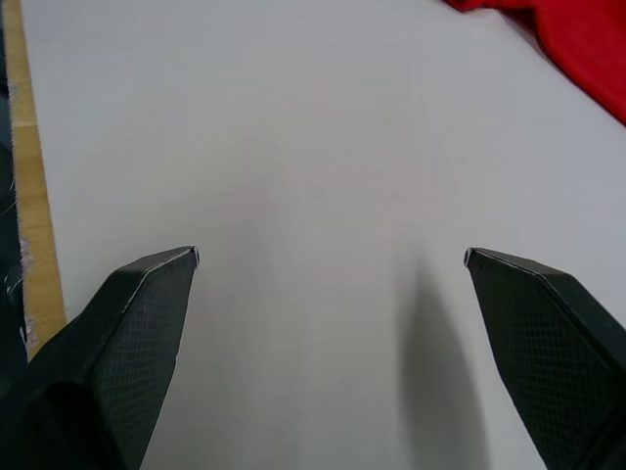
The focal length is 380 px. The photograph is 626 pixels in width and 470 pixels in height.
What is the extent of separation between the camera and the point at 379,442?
92 millimetres

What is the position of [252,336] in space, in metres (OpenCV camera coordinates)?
(-0.015, 0.027, 0.098)

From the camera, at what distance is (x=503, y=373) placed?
0.272 feet

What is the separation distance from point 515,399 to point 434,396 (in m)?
0.025

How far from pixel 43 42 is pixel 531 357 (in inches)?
7.61

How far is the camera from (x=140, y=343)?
0.216 feet

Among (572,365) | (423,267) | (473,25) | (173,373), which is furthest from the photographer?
(473,25)

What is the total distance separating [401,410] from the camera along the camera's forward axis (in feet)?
0.317

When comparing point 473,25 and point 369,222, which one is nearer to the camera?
point 369,222

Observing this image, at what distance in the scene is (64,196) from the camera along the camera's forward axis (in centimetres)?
11.3

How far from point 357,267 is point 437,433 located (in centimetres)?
4.9

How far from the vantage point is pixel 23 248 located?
97 mm

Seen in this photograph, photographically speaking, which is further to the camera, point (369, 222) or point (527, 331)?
point (369, 222)

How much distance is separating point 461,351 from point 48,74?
6.71 inches

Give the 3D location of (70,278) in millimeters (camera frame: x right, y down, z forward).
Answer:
(-64, 12, 101)

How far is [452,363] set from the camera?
10.5cm

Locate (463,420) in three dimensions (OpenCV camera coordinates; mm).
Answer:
(38, 48, 97)

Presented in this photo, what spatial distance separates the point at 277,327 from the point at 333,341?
0.61 inches

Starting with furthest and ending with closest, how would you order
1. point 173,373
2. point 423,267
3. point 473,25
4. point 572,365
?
point 473,25, point 423,267, point 173,373, point 572,365

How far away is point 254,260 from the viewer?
0.364ft

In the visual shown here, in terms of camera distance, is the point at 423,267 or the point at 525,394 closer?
the point at 525,394

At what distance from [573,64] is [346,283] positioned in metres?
0.229

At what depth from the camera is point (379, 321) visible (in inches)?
4.28
